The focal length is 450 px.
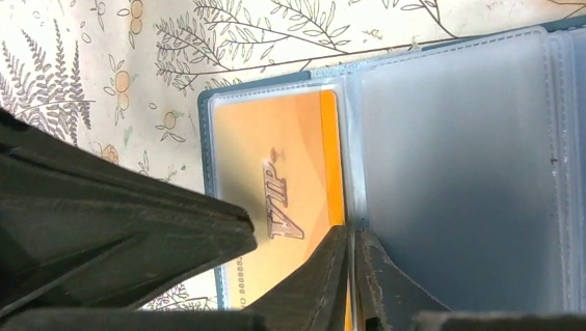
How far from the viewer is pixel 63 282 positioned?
151 mm

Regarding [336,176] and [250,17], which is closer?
[336,176]

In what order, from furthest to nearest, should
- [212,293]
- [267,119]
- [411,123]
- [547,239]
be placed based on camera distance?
[212,293] > [267,119] > [411,123] > [547,239]

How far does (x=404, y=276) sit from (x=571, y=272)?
49mm

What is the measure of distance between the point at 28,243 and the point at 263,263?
0.076m

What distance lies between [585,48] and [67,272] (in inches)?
6.26

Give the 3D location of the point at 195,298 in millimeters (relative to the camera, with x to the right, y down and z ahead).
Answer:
(-44, 62, 214)

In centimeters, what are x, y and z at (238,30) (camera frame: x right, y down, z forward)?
(-2.1, -5.4, 18.6)

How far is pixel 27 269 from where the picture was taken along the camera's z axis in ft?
0.484

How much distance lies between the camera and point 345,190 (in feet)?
0.492

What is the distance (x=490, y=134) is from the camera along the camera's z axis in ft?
0.388

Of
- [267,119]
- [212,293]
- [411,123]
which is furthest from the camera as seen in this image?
[212,293]

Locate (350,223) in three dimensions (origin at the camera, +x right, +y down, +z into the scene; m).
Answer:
(0.020, 0.020, 0.150)

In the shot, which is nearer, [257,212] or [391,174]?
[391,174]

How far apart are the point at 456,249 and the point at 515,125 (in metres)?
0.039

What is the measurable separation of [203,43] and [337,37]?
0.229 ft

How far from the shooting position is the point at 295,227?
16.4cm

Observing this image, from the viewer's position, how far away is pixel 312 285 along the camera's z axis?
0.093 meters

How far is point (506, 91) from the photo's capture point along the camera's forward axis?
0.115 m

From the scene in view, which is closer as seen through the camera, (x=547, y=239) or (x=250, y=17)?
(x=547, y=239)

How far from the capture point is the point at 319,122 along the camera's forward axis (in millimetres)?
156

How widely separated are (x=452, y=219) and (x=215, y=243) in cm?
7.9

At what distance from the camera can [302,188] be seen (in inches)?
6.34
